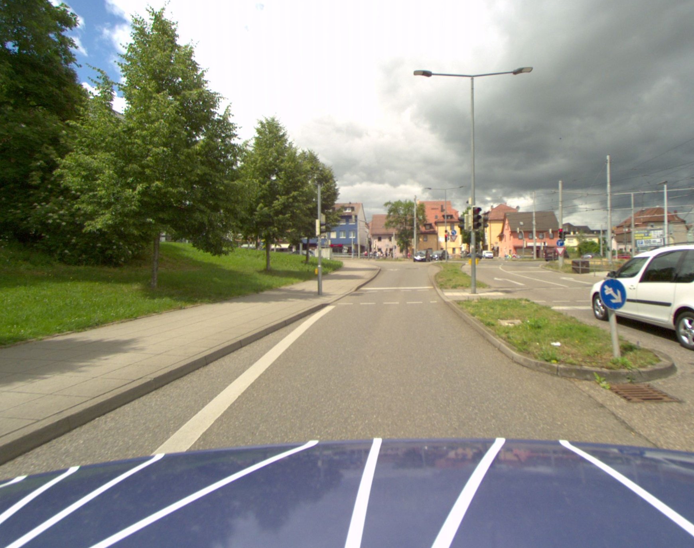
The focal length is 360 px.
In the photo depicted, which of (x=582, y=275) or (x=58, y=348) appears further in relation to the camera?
(x=582, y=275)

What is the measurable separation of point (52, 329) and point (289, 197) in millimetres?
13940

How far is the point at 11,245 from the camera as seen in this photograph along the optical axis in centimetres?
1571

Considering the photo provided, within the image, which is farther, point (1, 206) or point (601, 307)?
point (1, 206)

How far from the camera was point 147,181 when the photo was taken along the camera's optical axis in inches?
423

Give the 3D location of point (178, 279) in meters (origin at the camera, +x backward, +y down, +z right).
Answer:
(-15.89, 0.21, -6.92)

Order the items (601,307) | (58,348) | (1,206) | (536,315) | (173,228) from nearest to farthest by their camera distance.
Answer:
(601,307) → (58,348) → (536,315) → (173,228) → (1,206)

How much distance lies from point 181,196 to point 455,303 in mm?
9199

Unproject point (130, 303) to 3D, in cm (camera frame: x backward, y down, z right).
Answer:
(-1038, 76, -574)

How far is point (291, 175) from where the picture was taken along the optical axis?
19.8 m

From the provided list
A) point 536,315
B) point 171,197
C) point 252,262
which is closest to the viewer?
point 536,315

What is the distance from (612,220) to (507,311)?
31.9 meters

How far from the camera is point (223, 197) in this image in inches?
464

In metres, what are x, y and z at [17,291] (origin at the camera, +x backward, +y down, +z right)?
(-10.98, 0.45, -9.06)

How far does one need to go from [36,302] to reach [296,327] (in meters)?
6.45

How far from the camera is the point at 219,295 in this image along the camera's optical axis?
1312cm

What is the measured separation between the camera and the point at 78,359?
5.96 m

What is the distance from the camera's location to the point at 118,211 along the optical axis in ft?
34.1

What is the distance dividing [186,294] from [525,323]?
410 inches

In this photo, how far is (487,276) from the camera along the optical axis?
83.3 ft

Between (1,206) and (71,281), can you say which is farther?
(1,206)

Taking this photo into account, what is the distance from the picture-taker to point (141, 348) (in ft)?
21.5

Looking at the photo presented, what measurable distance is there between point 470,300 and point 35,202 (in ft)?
57.3
